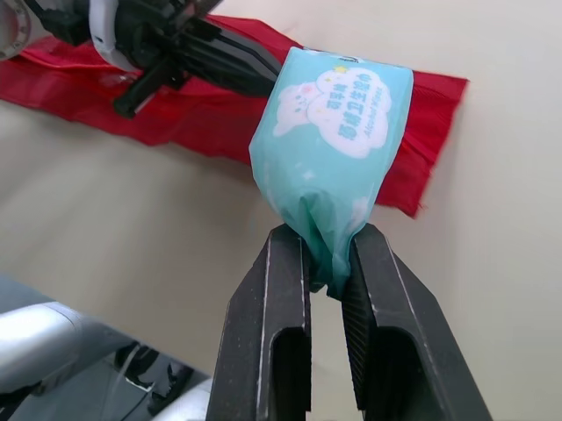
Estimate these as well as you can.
please estimate depth for the teal plastic wet-wipe packet at pixel (x=338, y=122) Roughly 9.0 centimetres.
What's the range from the camera to the point at (x=133, y=336)? Depth: 20.6 centimetres.
Along the viewing direction, how far away is the point at (x=265, y=32)? Approximately 31.8 centimetres.
Estimate how far from the lens the point at (x=433, y=171) is. It's roughly 23.4 centimetres from the lens.
Length of the straight line joining the point at (x=133, y=336) and the teal plastic wet-wipe packet at pixel (x=338, y=122)? My estimate is 18.6 centimetres.
what depth is the point at (x=80, y=331) at It's roughly 41.2 centimetres from the lens.
Give me the difference in range between the point at (x=107, y=228) and the point at (x=363, y=403), the first being farther. The point at (x=107, y=228) sits 17.6 centimetres further back.
